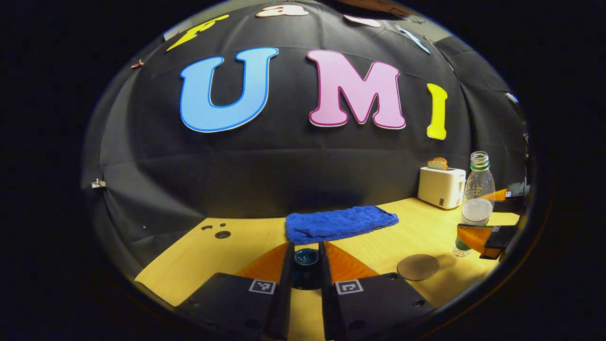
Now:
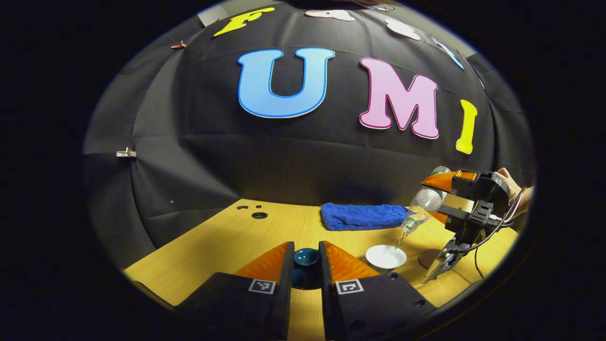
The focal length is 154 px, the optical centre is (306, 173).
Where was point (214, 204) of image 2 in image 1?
[181, 226]
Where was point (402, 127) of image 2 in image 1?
[361, 120]
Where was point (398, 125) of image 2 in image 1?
[357, 119]
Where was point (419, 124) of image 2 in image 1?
[381, 115]
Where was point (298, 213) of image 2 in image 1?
[262, 229]
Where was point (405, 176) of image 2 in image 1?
[373, 174]
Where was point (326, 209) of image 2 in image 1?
[290, 221]
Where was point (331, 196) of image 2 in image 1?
[295, 206]
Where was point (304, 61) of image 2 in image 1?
[244, 64]
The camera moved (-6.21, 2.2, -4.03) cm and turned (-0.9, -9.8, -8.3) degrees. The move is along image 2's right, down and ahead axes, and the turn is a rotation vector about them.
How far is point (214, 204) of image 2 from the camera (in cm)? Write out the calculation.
In image 1: (181, 226)
Lens distortion: too large to triangulate
Depth by eye: about 57.6 cm
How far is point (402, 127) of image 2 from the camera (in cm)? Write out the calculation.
In image 1: (361, 120)
Lens distortion: too large to triangulate
Depth by eye: about 41.5 cm
